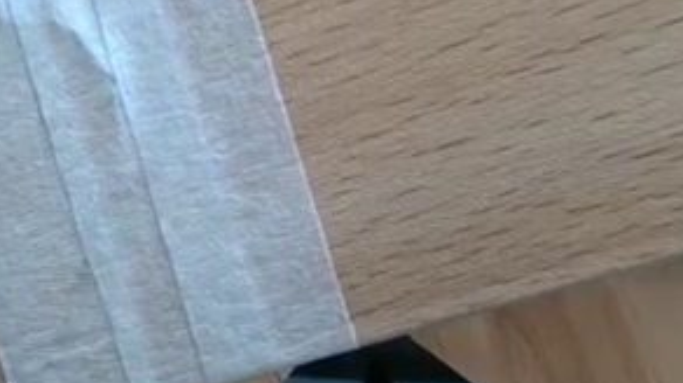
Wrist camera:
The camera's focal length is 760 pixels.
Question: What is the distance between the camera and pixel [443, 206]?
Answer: 8.3 cm.

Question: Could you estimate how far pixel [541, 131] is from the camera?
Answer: 8.2 cm.

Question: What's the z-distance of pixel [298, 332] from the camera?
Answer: 8.4 cm.

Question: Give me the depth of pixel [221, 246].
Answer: 8.5 cm.

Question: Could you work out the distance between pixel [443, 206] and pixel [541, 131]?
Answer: 1.3 cm.

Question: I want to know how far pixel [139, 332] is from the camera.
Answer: 8.5 cm.

